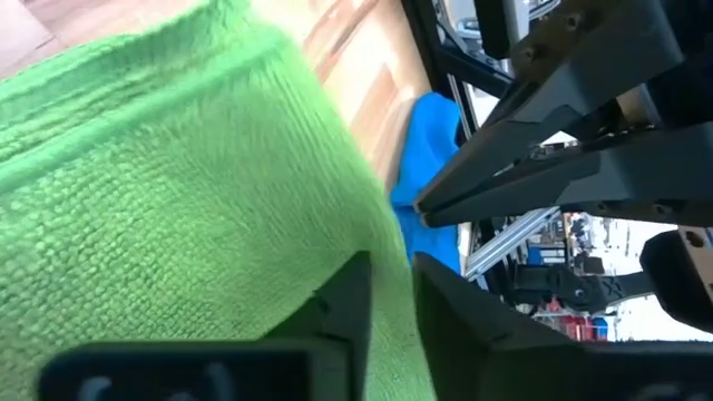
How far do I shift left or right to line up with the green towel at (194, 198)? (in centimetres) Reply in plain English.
Roughly 6.7 cm to the left for the green towel.
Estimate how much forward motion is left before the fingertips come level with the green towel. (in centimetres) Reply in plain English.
1.9 cm or so.
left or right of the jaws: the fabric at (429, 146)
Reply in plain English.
Right for the fabric at (429, 146).
